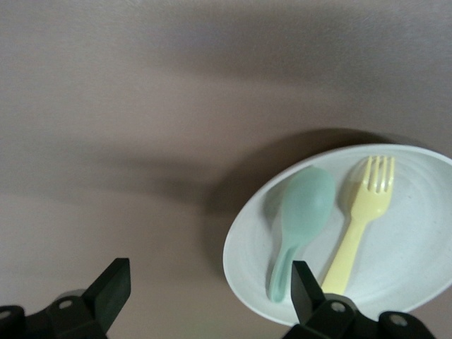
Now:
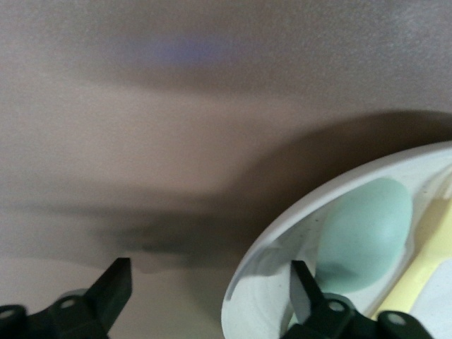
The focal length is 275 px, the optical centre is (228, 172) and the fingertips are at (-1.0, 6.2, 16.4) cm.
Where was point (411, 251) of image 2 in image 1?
[346, 217]
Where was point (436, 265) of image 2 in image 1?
[363, 226]
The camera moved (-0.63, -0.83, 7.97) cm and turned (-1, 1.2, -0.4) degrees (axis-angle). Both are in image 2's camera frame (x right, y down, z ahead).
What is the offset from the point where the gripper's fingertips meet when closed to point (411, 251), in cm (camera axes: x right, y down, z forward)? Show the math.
In image 1: (346, 217)
Lens distortion: small
Without the rotation = (346, 217) rotated by (1, -1.2, 0.4) degrees = (339, 213)
Disparity in x = 339 - 411 = -72 px
Pixels from centre = 339 - 228 = 111 px
Depth = (focal length × move right - pixels from centre × move ahead) / disparity = (275 × (-0.63) - 111 × 7.97) / (-72) = (-173.25 - 884.67) / (-72) = -1057.92 / (-72) = 14.7 cm
Right of the camera = (x - centre x) × depth / focal length = (411 - 228) × 14.7 / 275 = 9.8 cm
Down from the camera = (y - centre y) × depth / focal length = (251 - 172) × 14.7 / 275 = 4.2 cm
Offset = (right, down, depth) - fingertips = (9.8, 4.2, 14.7) - (-1.0, 6.2, 16.4) = (10.8, -2.0, -1.7) cm
If I closed now, would that point be between the fingertips? no
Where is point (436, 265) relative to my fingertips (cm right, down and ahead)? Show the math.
In image 1: (363, 226)
Lens distortion: small
Without the rotation = (363, 226) rotated by (1, -1.2, 0.4) degrees = (355, 221)
Disparity in x = 355 - 436 = -81 px
Pixels from centre = 355 - 228 = 127 px
Depth = (focal length × move right - pixels from centre × move ahead) / disparity = (275 × (-0.63) - 127 × 7.97) / (-81) = (-173.25 - 1012.19) / (-81) = -1185.44 / (-81) = 14.6 cm
Right of the camera ≈ 11.2 cm
Down from the camera ≈ 5.0 cm
Offset = (right, down, depth) - fingertips = (11.2, 5.0, 14.6) - (-1.0, 6.2, 16.4) = (12.2, -1.2, -1.8) cm
If I closed now, would that point be between the fingertips? no
